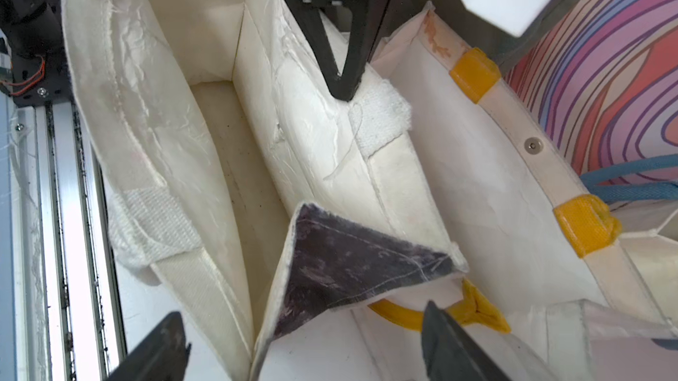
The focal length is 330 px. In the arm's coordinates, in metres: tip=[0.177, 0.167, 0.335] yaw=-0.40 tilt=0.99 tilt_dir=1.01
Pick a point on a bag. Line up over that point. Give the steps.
Bag: at (580, 273)
Spot straight below the gripper: (239, 335)
Error right in the picture ≈ 0.264 m
Error up in the picture ≈ 0.045 m
Picture right, in the arm's axes = (cos(yaw), sin(yaw)) = (cos(-0.40), sin(-0.40)) = (0.921, -0.389)
Picture up, in the arm's axes = (-sin(yaw), cos(yaw)) = (0.389, 0.921)
Move = error right × picture right + error up × picture up = 0.264 × (0.921, -0.389) + 0.045 × (0.389, 0.921) = (0.261, -0.061) m
Goal = tip + move = (0.177, 0.167) + (0.261, -0.061) = (0.438, 0.106) m
Distance to move = √(0.261² + (-0.061)²) = 0.268 m
Already lined up (within 0.02 m)? 0.268 ≥ 0.02, so no
